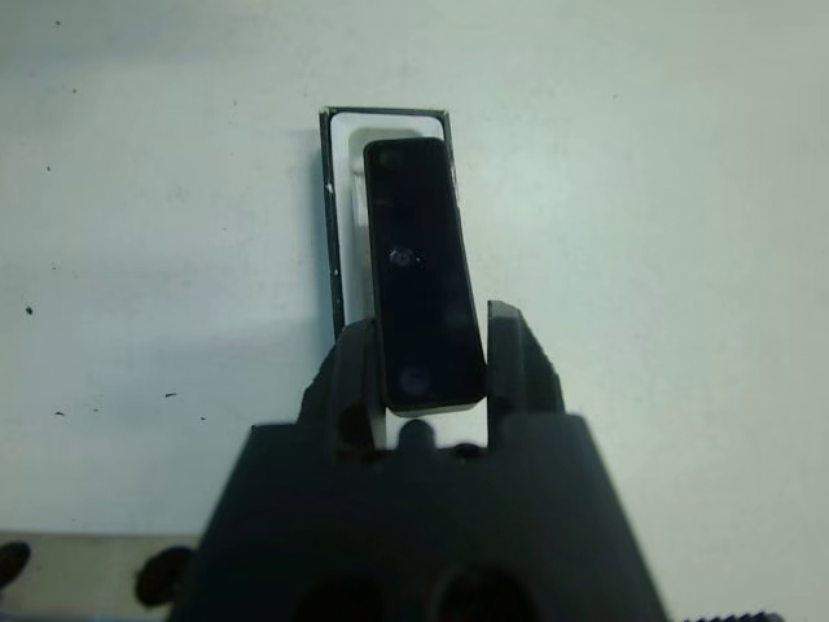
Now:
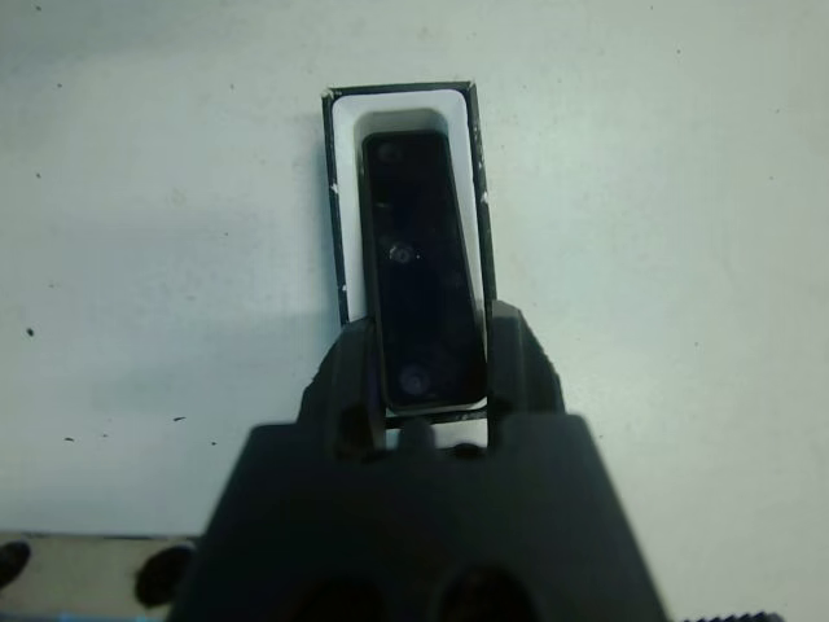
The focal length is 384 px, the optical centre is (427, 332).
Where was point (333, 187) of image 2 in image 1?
[330, 190]
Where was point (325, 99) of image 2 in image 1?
[322, 115]
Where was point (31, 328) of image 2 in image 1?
[31, 307]
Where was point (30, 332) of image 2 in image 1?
[29, 311]
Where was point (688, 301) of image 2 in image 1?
[625, 300]
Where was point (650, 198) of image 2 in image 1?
[593, 215]
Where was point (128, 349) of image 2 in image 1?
[125, 331]
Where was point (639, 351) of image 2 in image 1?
[586, 342]
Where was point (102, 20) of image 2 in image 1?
[115, 34]
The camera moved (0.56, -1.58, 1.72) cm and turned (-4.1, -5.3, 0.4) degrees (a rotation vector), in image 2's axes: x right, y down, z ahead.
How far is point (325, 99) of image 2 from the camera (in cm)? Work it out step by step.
In image 1: (322, 115)
Lens distortion: small
With the camera's turn undone = (322, 115) rotated by (4.1, 5.3, -0.4) degrees = (354, 83)
Disparity in x = 354 - 325 = 29 px
Pixels from centre = 354 - 427 = -73 px
Depth = (focal length * move right - pixels from centre * move ahead) / disparity = (384 * 0.56 - (-73) * 1.72) / 29 = (215.04 - (-125.56)) / 29 = 340.6 / 29 = 11.7 cm
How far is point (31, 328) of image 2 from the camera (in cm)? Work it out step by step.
In image 1: (31, 307)
Lens distortion: too large to triangulate
Estimated depth ~ 12.8 cm
